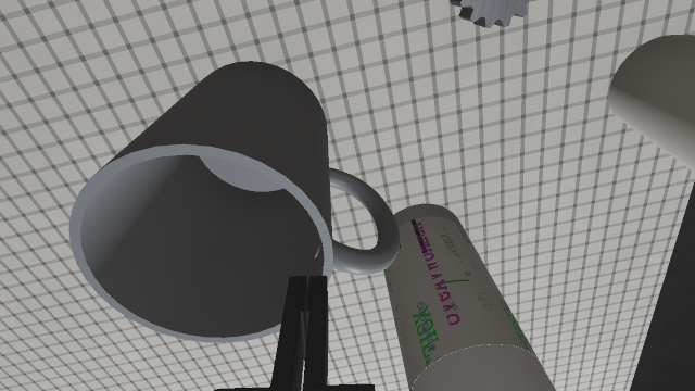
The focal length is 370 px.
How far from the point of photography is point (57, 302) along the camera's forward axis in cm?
26.3

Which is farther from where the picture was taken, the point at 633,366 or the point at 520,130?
the point at 633,366

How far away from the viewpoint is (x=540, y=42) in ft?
0.63

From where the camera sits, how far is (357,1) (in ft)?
0.58

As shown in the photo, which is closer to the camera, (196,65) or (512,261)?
(196,65)

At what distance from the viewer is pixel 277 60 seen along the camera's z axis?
18.8cm

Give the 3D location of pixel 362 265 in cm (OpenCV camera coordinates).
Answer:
(0.6, 2.6, 13.9)

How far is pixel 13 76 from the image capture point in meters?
0.18

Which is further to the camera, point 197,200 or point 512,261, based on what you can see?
point 512,261

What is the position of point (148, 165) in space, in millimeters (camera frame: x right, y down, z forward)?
(-81, -12, 149)

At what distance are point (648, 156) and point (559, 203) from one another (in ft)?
0.19

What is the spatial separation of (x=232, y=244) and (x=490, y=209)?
16.6cm

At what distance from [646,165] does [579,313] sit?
137 millimetres

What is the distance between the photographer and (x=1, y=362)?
291 mm

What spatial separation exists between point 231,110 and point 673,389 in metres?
2.81

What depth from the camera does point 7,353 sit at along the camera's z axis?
0.939 ft

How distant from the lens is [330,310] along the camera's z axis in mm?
285
